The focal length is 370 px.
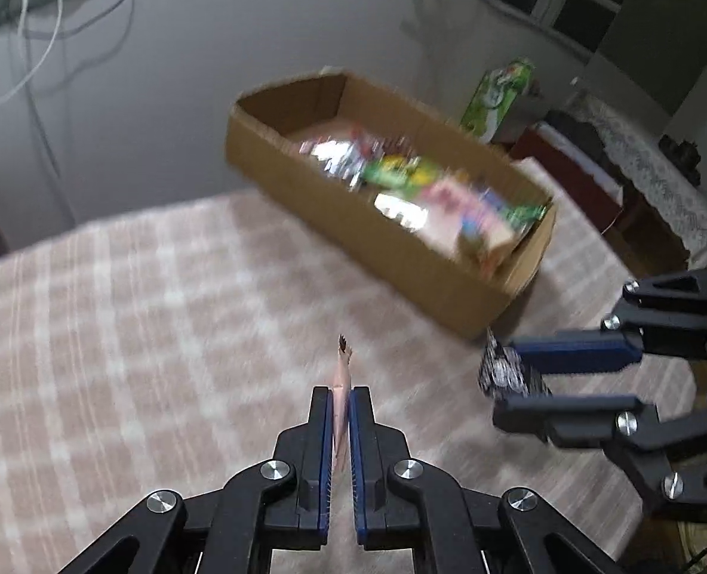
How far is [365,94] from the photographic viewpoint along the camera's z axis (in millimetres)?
354

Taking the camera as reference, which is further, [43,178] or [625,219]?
[625,219]

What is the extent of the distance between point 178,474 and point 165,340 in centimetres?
7.9

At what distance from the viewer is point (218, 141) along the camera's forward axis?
63.0 centimetres

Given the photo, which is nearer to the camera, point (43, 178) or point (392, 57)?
point (43, 178)

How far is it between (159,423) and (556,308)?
330mm

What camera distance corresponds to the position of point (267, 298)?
232 mm

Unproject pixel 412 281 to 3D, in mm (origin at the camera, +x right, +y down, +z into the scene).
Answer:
(40, -4, 243)

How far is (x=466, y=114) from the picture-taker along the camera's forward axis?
88.6 centimetres

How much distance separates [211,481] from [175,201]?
66.7 centimetres

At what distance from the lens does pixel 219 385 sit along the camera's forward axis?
19.0cm

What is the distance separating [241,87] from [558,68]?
0.938m

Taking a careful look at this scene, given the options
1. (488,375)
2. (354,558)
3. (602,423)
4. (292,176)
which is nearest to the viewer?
(602,423)

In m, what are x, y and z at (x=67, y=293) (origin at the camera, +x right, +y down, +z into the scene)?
(-0.187, 0.002, 0.188)

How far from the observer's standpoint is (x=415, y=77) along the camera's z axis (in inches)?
28.36

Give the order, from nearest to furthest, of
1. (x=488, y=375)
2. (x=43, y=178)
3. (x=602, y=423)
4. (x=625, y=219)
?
(x=602, y=423) < (x=488, y=375) < (x=43, y=178) < (x=625, y=219)

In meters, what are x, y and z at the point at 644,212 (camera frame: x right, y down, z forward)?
(1.227, -0.329, 1.165)

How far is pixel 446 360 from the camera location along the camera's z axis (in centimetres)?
24.1

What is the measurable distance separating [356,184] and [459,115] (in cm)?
77.8

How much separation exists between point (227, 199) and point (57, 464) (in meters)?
0.227

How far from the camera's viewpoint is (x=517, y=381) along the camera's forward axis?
121 mm

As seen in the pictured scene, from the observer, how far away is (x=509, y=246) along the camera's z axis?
10.82 inches

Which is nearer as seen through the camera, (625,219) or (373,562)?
(373,562)
